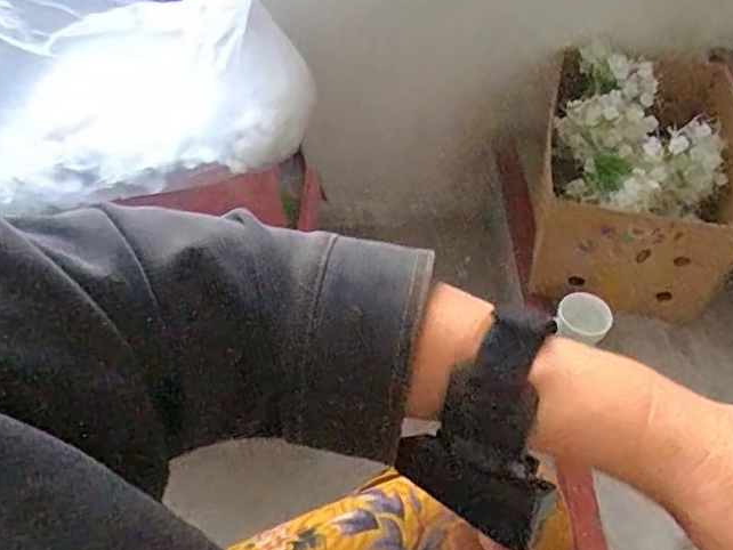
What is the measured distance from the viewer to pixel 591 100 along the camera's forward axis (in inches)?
29.70

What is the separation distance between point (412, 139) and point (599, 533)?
2.065 feet

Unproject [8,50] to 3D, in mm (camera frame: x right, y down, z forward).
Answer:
(-326, -205, 587)

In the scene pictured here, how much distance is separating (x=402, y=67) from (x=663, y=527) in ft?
2.186

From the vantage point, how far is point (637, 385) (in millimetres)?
244

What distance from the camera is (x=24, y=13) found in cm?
61.2

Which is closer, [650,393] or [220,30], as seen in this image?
[650,393]

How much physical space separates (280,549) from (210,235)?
231mm

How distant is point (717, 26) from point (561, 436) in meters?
0.844

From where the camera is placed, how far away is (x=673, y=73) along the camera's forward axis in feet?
2.713

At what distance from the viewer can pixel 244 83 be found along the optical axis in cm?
60.9

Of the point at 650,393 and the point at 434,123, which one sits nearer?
the point at 650,393

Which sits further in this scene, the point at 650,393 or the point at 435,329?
the point at 435,329

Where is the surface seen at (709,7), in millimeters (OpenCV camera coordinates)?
(464, -362, 852)

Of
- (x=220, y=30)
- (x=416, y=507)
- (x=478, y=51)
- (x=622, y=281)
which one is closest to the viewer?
(x=416, y=507)

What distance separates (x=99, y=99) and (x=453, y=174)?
590mm

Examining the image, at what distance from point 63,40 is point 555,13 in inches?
25.01

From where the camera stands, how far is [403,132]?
100.2cm

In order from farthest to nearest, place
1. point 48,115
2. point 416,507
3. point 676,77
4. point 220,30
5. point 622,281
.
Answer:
point 676,77 → point 622,281 → point 48,115 → point 220,30 → point 416,507

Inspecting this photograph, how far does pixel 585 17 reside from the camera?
0.890 metres

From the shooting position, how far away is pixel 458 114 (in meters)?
1.002

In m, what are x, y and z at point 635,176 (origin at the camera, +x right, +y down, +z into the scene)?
(0.297, -0.109, 0.700)

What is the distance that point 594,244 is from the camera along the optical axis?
2.366 feet
